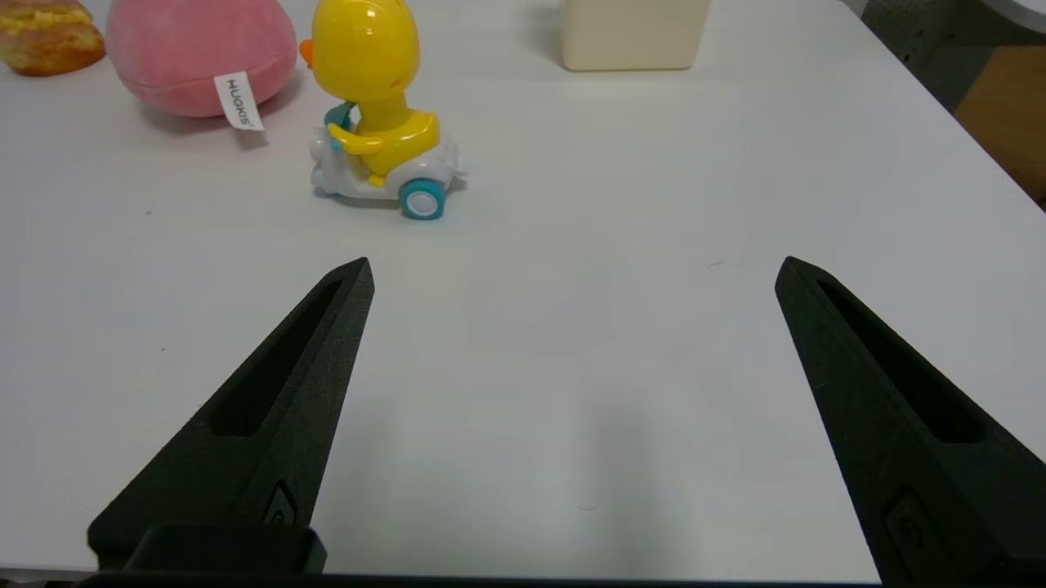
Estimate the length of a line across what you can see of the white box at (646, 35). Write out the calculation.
True size ≈ 11.1 cm
Edges: (560, 35), (701, 35)
Apparent size = 701 − 560 = 141 px
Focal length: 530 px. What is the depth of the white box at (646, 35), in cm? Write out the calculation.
Distance = focal length × true size ÷ apparent size = 530 × 11.1 ÷ 141 = 41.7 cm
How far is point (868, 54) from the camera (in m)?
0.455
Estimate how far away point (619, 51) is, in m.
0.427
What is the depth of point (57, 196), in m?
0.336
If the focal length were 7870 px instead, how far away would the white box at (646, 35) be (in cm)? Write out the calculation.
Distance = focal length × true size ÷ apparent size = 7870 × 11.1 ÷ 141 = 619.6 cm
